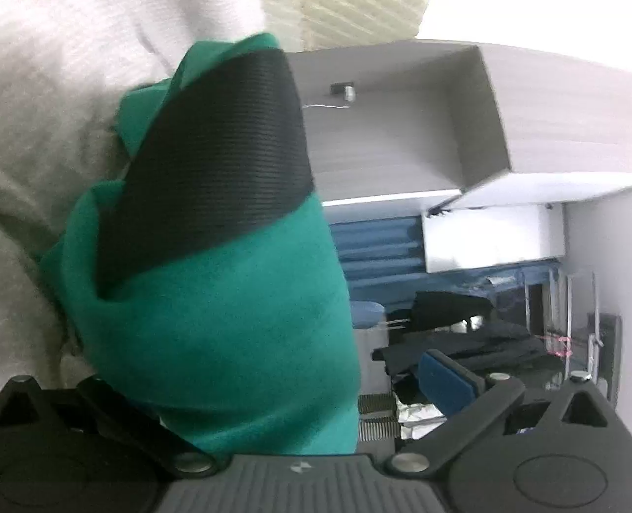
Which is further into the scene, the surface at (524, 70) or the surface at (526, 341)?
Answer: Looks like the surface at (526, 341).
How distant is the surface at (355, 205) from the surface at (443, 222)?
Answer: 3.0 ft
Guess how far the surface at (393, 241) is from the lens.
Answer: Around 7.5 ft.
Estimate the camera's range to the surface at (335, 216).
Answer: Close to 6.1 ft.
